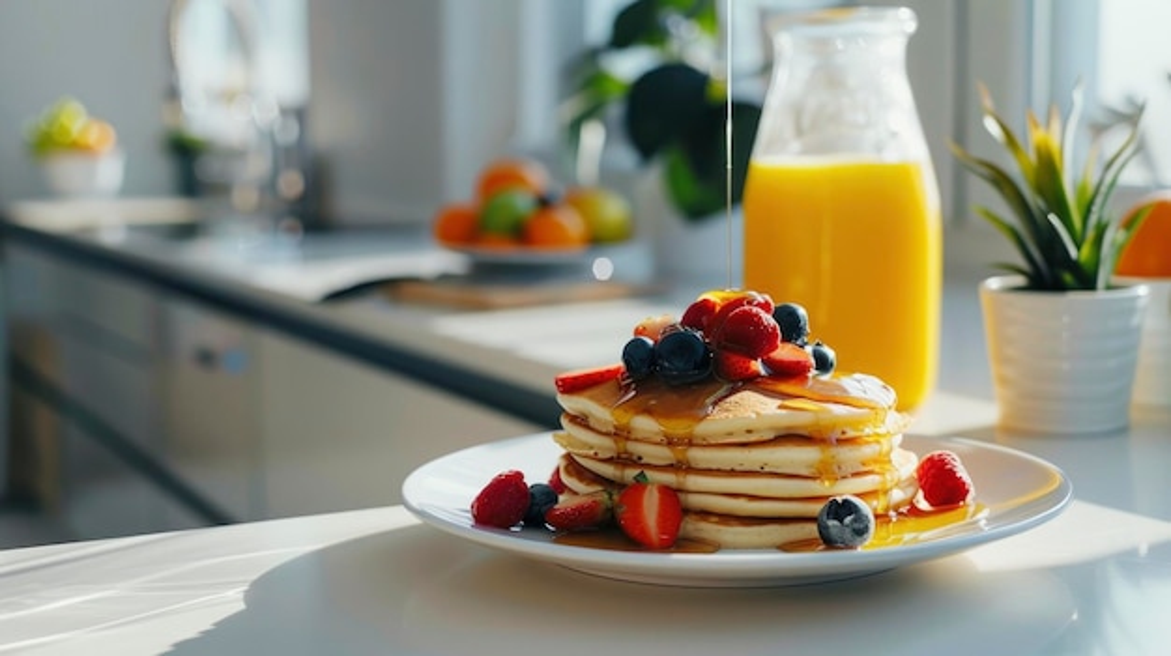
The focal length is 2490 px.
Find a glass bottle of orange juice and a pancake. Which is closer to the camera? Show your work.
Glass bottle of orange juice: pixel (848, 195), depth ~ 137.2 cm
Pancake: pixel (737, 427), depth ~ 100.9 cm
Depths: 100.9 < 137.2
Closer: pancake
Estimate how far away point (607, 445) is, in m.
1.05
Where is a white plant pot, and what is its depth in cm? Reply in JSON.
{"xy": [1061, 356], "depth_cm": 131.9}
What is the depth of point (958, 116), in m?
1.98
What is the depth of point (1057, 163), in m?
1.36
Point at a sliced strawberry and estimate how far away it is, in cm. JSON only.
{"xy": [650, 514], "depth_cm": 100.5}
